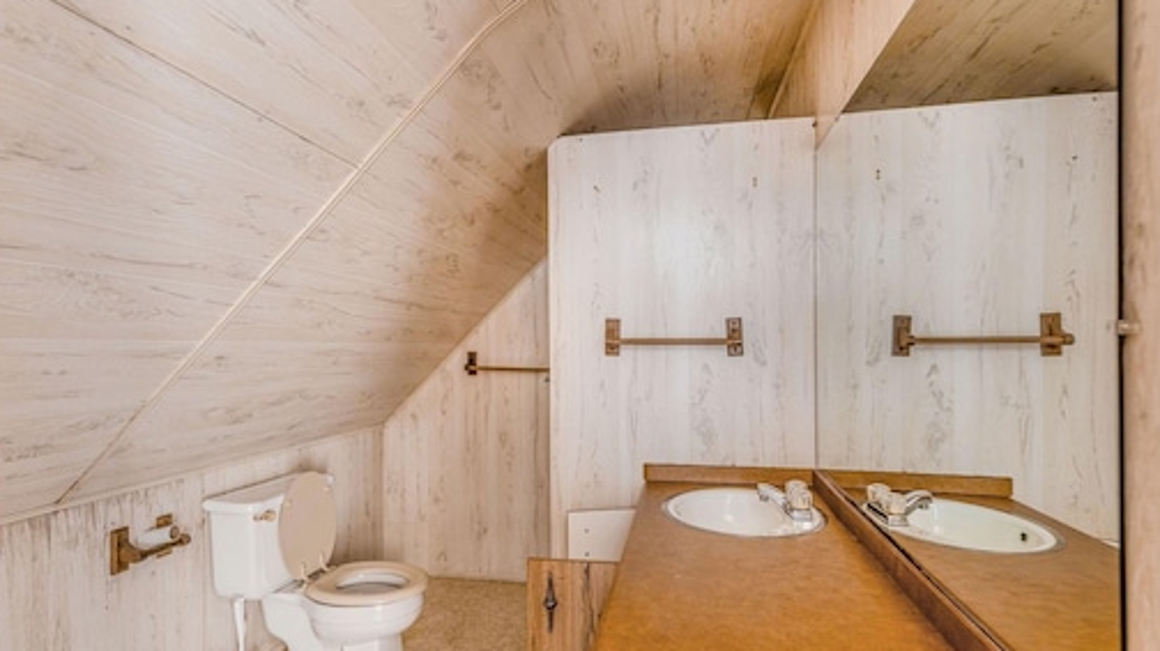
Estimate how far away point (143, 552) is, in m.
1.798
